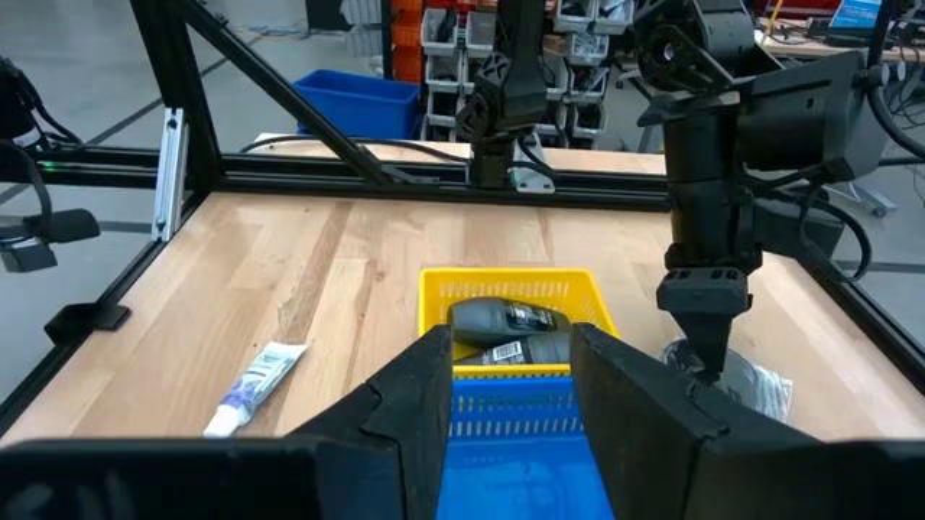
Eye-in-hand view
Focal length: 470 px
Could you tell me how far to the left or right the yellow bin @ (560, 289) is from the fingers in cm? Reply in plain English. 7.5 centimetres to the right to line up with the yellow bin.
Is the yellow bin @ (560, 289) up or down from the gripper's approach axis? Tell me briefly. Shift down.
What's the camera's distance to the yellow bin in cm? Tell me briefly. Maybe 41.9 centimetres.
